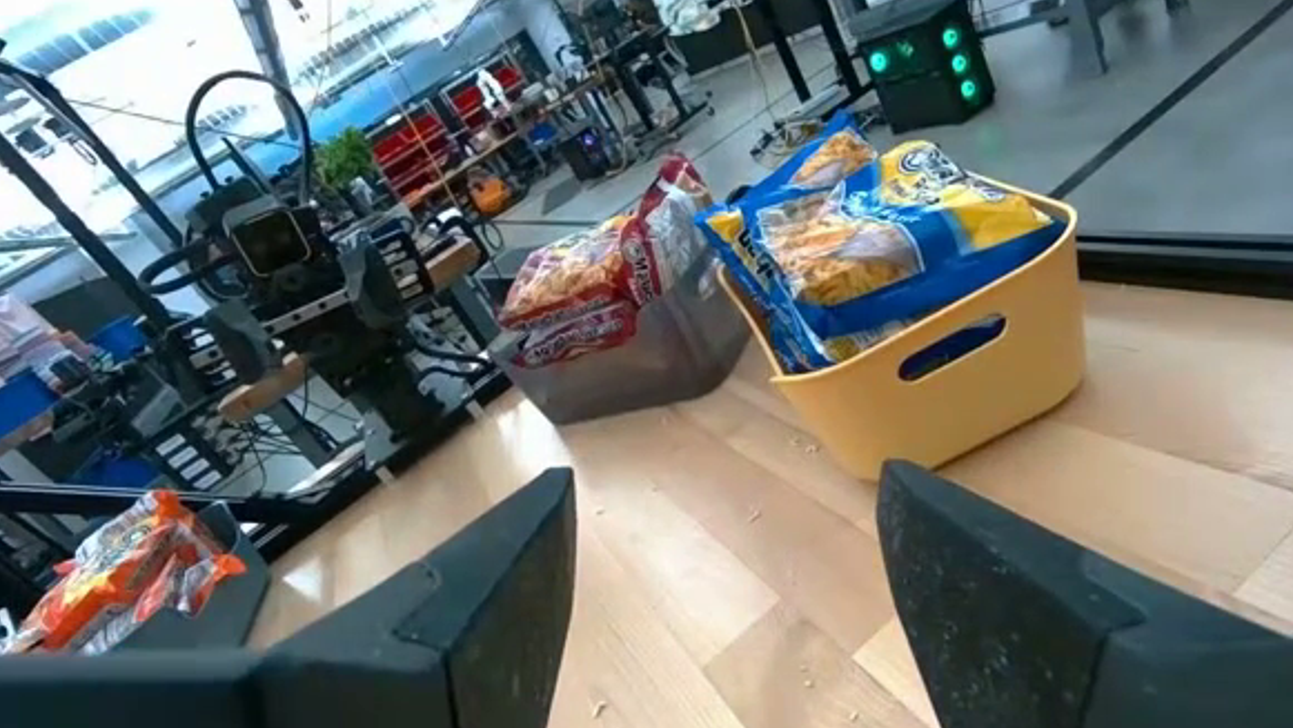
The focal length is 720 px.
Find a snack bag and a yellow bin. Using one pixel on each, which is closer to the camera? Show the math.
Snack bag: pixel (566, 283), depth ≈ 54.8 cm
Yellow bin: pixel (884, 417), depth ≈ 31.5 cm
Depths: 31.5 < 54.8
Answer: yellow bin
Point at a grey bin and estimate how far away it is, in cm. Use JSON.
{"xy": [670, 366], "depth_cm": 51.7}
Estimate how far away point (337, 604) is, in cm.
54.6
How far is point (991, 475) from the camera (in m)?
0.32
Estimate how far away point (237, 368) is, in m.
0.51
